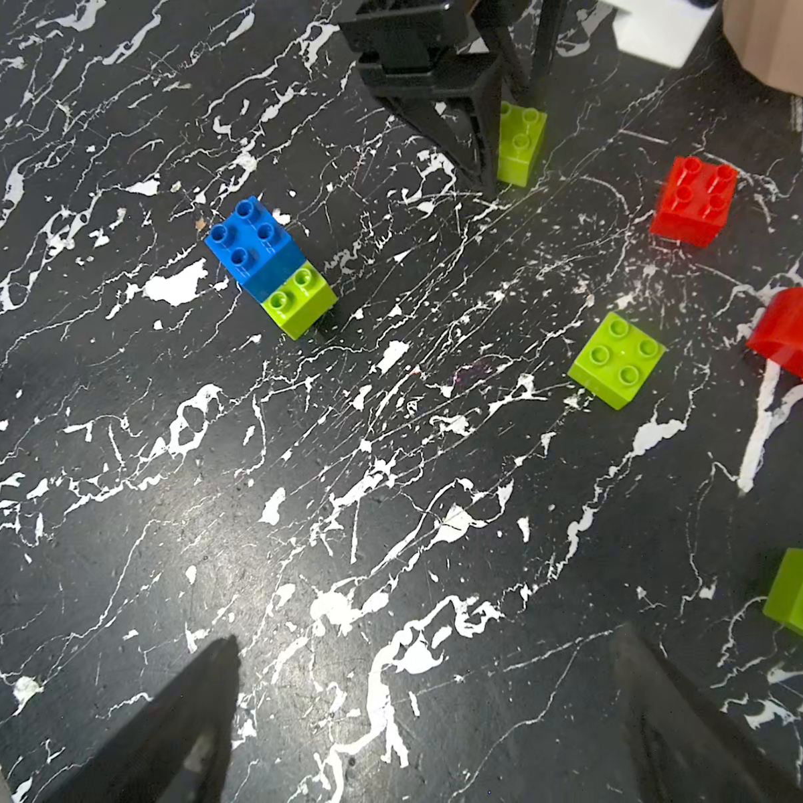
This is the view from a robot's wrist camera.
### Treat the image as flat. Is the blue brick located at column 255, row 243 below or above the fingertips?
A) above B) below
A

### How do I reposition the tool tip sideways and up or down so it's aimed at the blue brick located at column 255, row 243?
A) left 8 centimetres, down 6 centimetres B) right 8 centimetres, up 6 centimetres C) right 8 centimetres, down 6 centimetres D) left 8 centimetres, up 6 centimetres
D

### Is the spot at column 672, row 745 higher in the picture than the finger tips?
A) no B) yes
A

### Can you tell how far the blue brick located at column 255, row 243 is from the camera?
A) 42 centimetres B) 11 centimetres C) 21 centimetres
C

